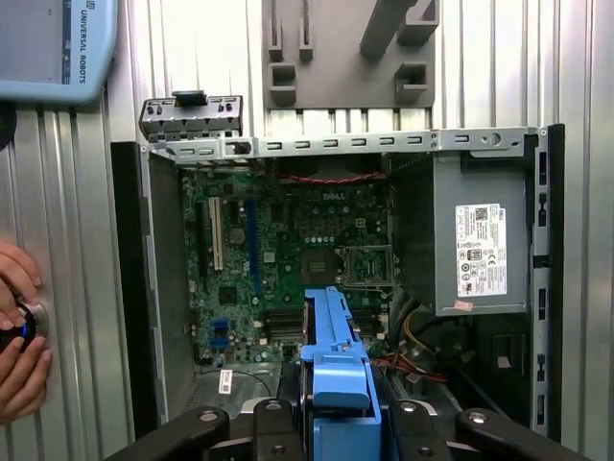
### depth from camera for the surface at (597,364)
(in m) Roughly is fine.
0.49

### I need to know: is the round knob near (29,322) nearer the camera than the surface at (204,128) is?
no

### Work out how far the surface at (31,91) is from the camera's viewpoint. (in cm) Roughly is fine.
43

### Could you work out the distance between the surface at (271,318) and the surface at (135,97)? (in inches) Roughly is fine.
12

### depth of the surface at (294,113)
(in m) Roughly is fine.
0.46

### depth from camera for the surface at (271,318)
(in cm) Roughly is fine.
46

